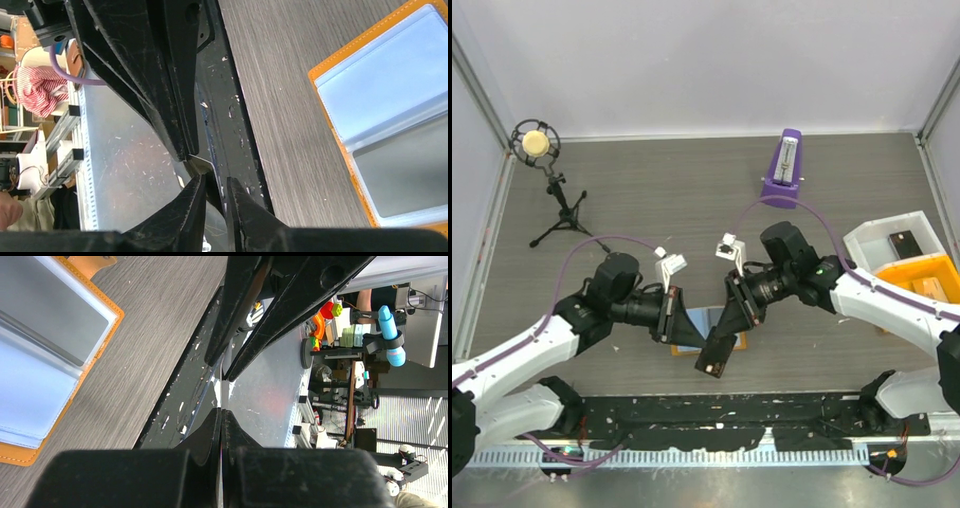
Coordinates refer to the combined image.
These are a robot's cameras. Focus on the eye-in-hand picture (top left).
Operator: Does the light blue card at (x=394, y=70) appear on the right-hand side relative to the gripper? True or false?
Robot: True.
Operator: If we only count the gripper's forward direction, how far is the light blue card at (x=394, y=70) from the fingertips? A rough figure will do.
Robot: 4 inches.
